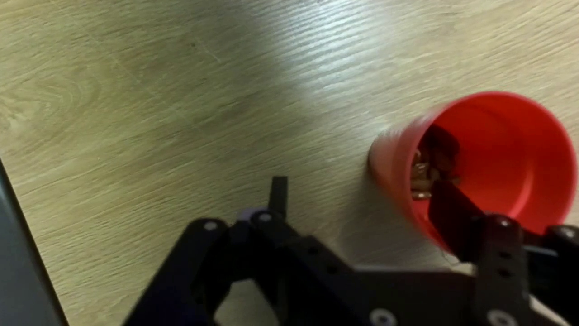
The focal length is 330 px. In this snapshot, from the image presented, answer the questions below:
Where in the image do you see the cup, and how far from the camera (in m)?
(511, 136), 0.187 m

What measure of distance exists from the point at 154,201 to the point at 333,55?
177 millimetres

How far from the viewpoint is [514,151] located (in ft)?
0.62

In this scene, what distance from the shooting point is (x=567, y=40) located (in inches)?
9.82

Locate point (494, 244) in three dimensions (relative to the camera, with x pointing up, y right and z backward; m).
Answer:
(-0.024, 0.060, -0.099)

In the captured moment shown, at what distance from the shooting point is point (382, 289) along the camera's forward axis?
83 millimetres

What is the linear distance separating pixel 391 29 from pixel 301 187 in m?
0.14

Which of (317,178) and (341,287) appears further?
(317,178)

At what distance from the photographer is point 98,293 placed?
0.26m

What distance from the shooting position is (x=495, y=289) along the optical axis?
0.257 ft

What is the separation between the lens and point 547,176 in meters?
0.17

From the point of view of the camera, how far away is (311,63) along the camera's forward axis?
0.820 feet

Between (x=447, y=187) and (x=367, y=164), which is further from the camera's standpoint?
(x=367, y=164)

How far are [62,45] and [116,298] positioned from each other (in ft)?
0.65

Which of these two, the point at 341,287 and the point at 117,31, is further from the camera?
the point at 117,31

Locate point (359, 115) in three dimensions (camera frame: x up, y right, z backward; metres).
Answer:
(0.037, 0.052, -0.253)

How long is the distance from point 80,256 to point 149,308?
8.98 inches

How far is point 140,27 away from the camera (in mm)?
247
